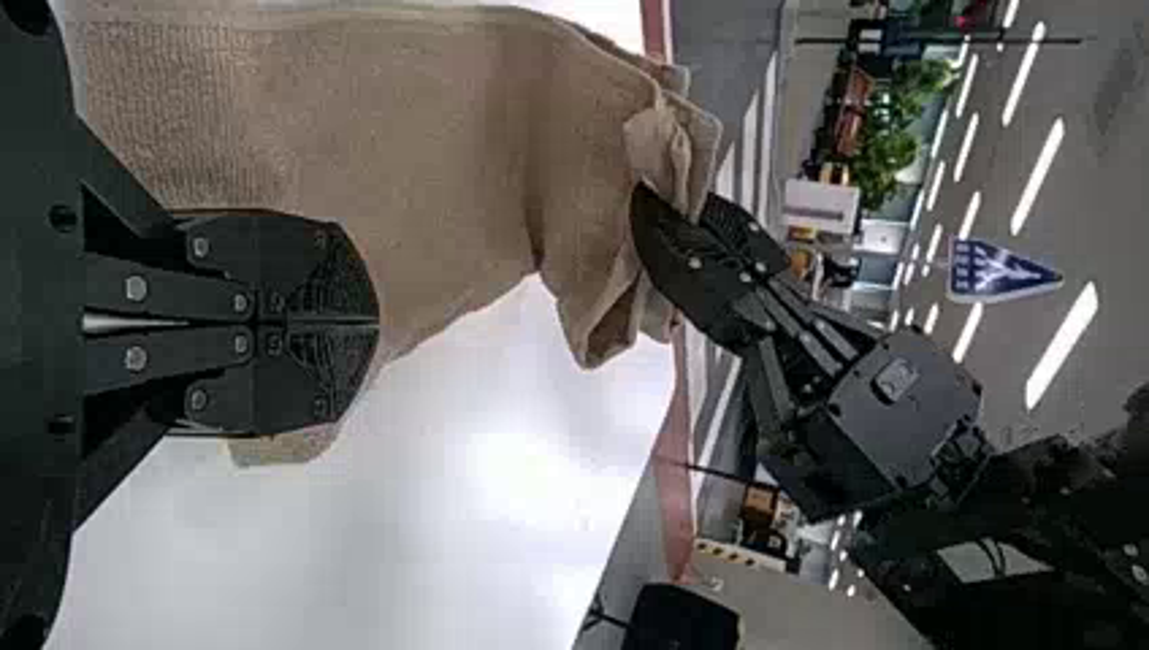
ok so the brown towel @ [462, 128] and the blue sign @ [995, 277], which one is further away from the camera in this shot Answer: the blue sign
